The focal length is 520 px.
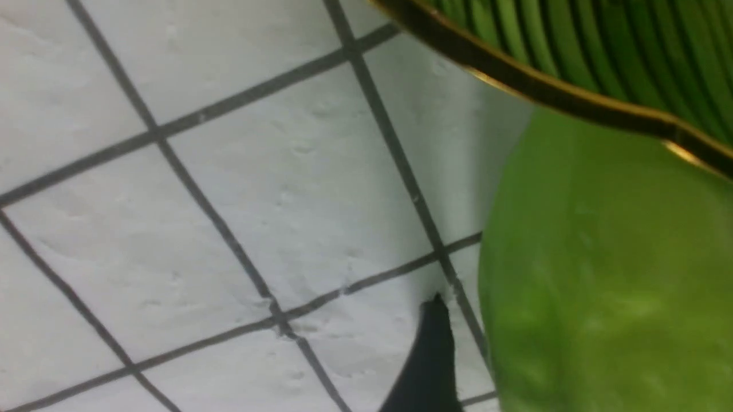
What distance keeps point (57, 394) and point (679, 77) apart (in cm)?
15.8

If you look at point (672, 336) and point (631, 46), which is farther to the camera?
point (672, 336)

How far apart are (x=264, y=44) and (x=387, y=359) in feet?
0.280

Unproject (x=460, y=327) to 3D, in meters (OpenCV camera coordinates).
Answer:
(0.022, 0.029, 0.136)

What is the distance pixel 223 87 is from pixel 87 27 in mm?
25

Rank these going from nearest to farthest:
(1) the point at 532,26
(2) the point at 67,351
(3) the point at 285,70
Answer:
(1) the point at 532,26 < (3) the point at 285,70 < (2) the point at 67,351

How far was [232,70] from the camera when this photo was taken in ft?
0.329

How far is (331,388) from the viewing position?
0.467 feet

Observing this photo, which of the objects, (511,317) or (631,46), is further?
(511,317)

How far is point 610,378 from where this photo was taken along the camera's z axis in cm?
10.9

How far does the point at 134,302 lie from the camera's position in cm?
12.4

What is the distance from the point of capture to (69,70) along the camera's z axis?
9.8 centimetres

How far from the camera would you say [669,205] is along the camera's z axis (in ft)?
0.314

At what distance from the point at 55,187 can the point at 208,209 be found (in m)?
0.031

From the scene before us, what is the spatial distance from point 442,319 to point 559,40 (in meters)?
0.056

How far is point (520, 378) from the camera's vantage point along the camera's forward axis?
114mm

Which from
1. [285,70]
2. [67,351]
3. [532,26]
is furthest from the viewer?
[67,351]

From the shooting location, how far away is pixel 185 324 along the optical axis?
0.128m

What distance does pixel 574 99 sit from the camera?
83 mm

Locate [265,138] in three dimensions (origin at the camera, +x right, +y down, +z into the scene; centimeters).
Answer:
(-2.3, -1.6, 10.7)

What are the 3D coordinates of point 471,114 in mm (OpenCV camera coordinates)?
(20, -21, 109)

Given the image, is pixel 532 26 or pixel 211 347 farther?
pixel 211 347

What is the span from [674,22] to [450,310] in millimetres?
80
